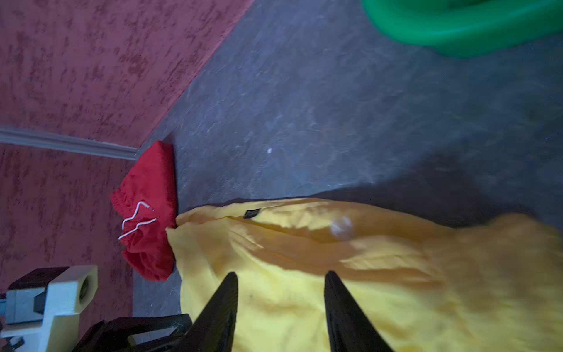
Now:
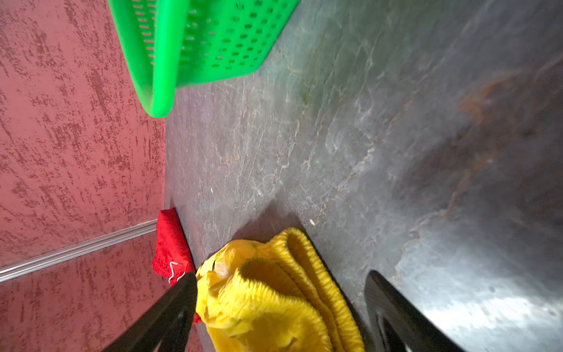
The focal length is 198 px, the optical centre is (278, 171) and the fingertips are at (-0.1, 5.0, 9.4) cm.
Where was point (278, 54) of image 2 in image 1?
[510, 55]
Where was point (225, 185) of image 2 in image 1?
[304, 154]
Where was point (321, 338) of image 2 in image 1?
out of view
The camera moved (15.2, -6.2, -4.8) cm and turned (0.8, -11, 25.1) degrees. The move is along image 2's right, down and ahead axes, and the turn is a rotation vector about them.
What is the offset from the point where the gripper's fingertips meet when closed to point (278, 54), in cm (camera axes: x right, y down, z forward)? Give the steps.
In image 1: (510, 55)
Lens distortion: small
Corrected for the turn = (510, 55) rotated by (-0.8, 11, -25.1) degrees = (521, -90)
Shift in x = 521 - 278 = 243 px
Pixels from centre = 521 - 278 = 243 px
Depth = (focal length * move right - pixels from centre * move ahead) / shift = (198 * 15.2 - 243 * (-4.8)) / 243 = (3009.6 - (-1166.4)) / 243 = 4176 / 243 = 17.2 cm
Right of the camera: about 0.0 cm
Down from the camera: about -9.5 cm
From the fingertips = (right, down, depth) - fingertips = (0.0, -9.5, 17.2) - (-0.1, 5.0, 9.4) = (0.1, -14.5, 7.8) cm
Between the fingers? no
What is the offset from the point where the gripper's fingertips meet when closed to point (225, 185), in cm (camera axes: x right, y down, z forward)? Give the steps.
In image 1: (304, 154)
Lens distortion: small
Corrected for the turn = (304, 154) rotated by (-0.8, 11, -25.1) degrees = (333, 138)
Shift in x = 333 - 225 = 108 px
Pixels from centre = 333 - 278 = 55 px
Depth = (focal length * move right - pixels from centre * move ahead) / shift = (198 * 15.2 - 55 * (-4.8)) / 108 = (3009.6 - (-264)) / 108 = 3273.6 / 108 = 30.3 cm
Right of the camera = (x - centre x) * depth / focal length = (225 - 278) * 30.3 / 198 = -8.1 cm
Down from the camera = (y - centre y) * depth / focal length = (185 - 171) * 30.3 / 198 = 2.1 cm
From the fingertips = (right, down, depth) - fingertips = (-8.1, 2.1, 30.3) - (-0.1, 5.0, 9.4) = (-8.0, -2.9, 20.9) cm
Between the fingers? no
